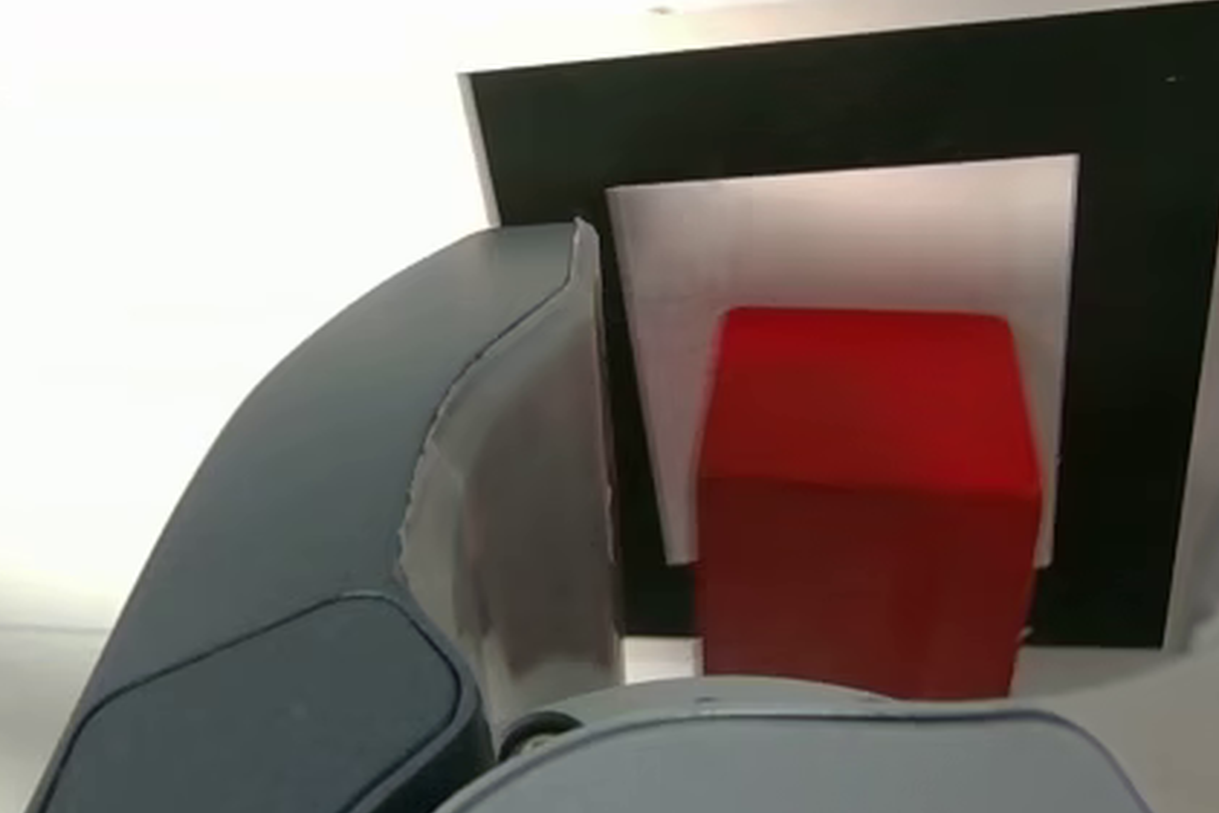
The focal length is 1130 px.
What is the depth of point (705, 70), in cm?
14.8
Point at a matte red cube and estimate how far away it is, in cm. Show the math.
Pixel: (870, 481)
Endpoints: (698, 500), (1039, 508)
Apparent size = sqrt((1039 - 698)**2 + (508 - 500)**2) = 341 px
Physical size ~ 3.9 cm
Depth = focal length * physical size / apparent size = 1130 * 3.9 / 341 = 12.9 cm
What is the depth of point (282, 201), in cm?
17.1
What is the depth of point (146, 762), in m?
0.066
